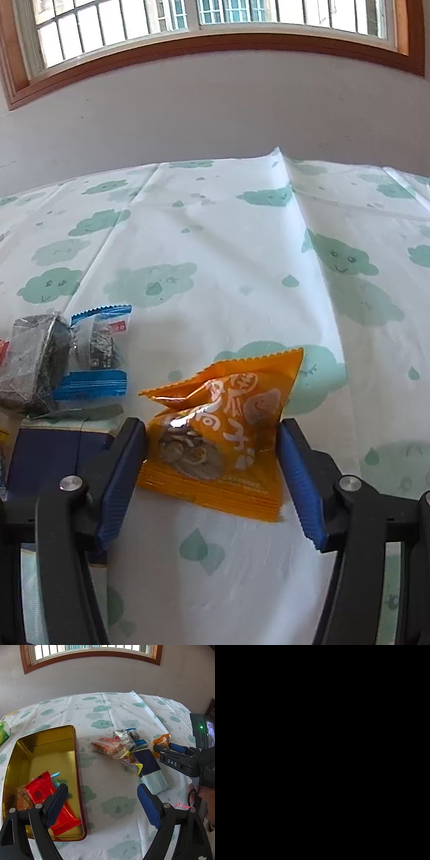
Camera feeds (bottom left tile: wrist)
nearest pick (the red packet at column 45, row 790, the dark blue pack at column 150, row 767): the red packet
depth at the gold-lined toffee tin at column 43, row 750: 24.1 cm
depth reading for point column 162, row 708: 42.1 cm
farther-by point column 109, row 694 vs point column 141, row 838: 33.1 cm
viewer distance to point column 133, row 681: 96.5 cm
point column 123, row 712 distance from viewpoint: 35.6 cm
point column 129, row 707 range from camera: 38.2 cm
